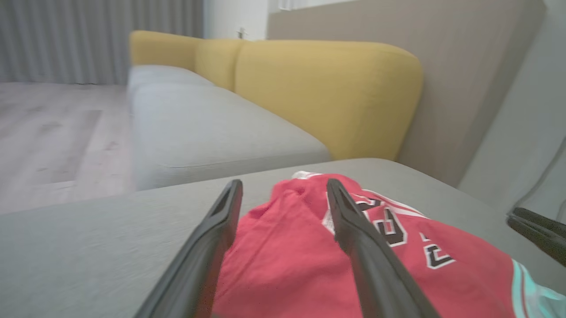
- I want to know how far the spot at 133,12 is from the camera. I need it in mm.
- 2604 millimeters
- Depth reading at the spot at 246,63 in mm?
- 1347 millimeters
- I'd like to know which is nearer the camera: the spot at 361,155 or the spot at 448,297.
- the spot at 448,297
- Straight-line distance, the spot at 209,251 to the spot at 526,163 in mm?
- 1005 millimeters
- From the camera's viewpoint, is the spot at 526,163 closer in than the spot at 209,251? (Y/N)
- N
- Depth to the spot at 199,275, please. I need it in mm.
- 63 millimeters
